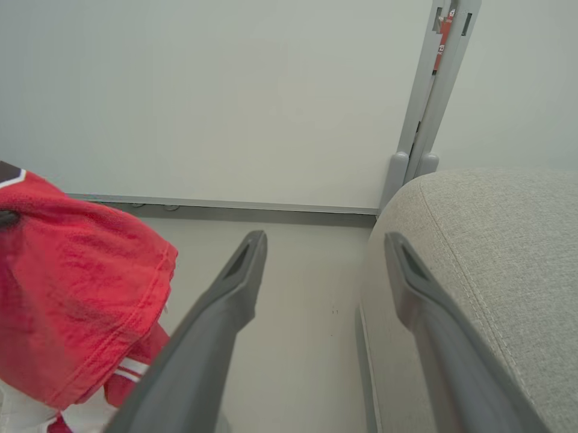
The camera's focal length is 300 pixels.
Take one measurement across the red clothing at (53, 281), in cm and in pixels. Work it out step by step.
Actual span ≈ 14.8 cm
Opposite edges: (10, 384), (87, 202)
Span in pixels = √((87 − 10)² + (384 − 202)²) = 198 px
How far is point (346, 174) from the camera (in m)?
0.684
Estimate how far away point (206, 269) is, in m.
0.658
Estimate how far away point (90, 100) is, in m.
0.574
